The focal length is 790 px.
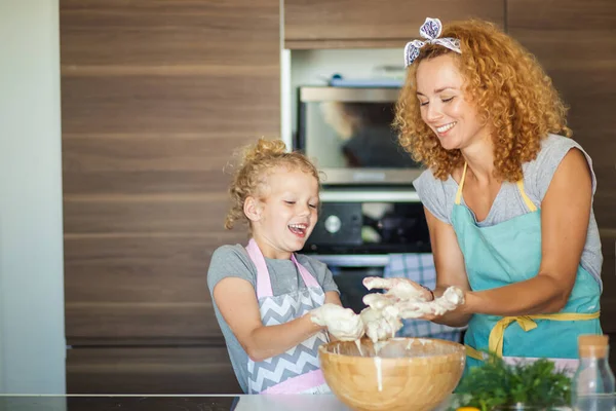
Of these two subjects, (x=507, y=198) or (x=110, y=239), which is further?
(x=110, y=239)

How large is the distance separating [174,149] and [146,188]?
168 mm

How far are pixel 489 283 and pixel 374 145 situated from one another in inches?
42.9

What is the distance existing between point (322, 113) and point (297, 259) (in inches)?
41.4

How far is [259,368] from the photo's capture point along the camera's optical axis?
4.95 ft

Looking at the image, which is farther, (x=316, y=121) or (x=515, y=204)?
(x=316, y=121)

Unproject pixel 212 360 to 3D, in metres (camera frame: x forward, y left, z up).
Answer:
(2.75, 0.34, -0.54)

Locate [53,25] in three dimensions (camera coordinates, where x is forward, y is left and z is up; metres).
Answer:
(2.91, 0.94, 0.67)

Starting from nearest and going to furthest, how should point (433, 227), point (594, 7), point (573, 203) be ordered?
point (573, 203) → point (433, 227) → point (594, 7)

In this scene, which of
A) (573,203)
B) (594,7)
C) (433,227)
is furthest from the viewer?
(594,7)

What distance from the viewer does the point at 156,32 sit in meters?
2.71

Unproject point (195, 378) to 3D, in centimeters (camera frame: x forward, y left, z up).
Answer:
(275, 39, -61)

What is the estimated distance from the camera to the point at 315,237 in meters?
2.75

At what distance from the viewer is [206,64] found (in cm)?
271

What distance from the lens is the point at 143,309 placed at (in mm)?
2744

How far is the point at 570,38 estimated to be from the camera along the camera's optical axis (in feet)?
8.82

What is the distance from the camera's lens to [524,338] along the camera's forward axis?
1635mm

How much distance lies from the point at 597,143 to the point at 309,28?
1069 mm

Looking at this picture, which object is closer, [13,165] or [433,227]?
[433,227]

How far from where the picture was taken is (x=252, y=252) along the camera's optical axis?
1.66 m

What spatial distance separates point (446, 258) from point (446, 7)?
3.93ft

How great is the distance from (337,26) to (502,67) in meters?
1.13

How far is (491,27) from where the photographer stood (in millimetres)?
1747
